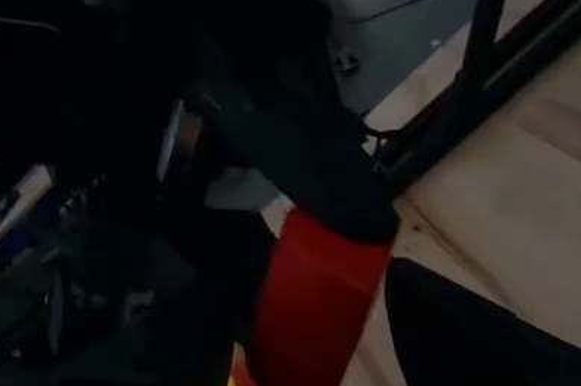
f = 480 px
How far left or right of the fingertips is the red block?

Left 5 mm.

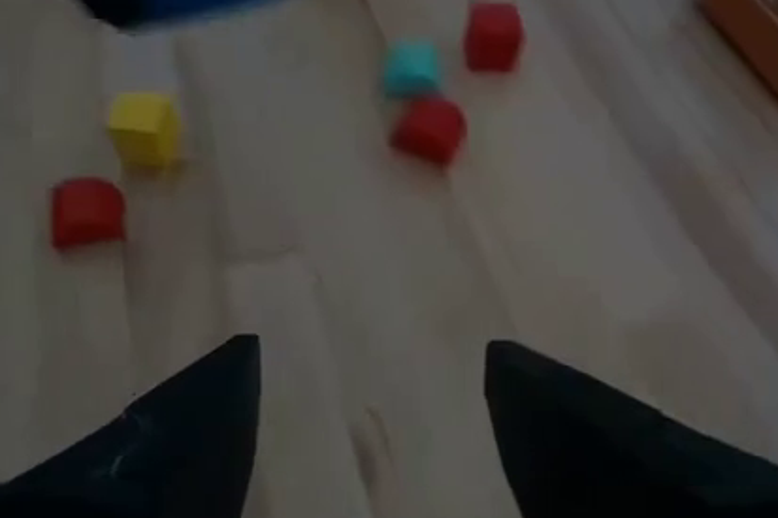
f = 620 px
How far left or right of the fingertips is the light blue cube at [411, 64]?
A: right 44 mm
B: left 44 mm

A

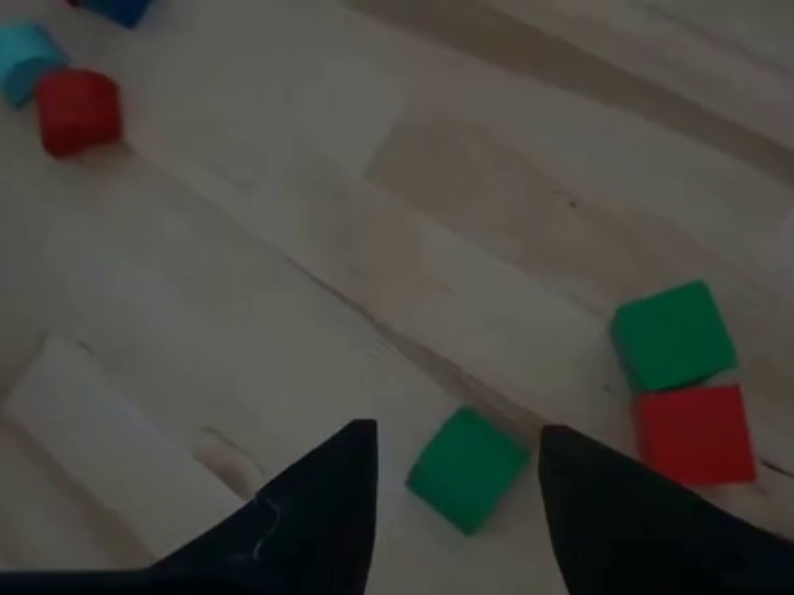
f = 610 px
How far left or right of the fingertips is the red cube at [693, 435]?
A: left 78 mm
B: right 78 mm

B

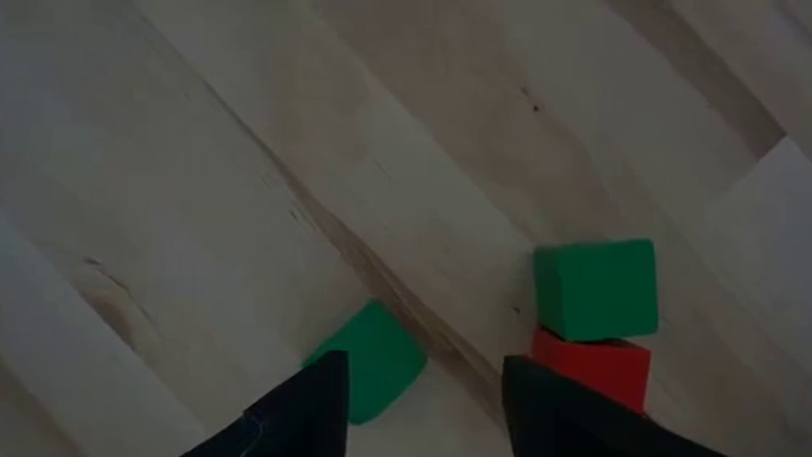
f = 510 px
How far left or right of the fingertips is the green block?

Left 15 mm.

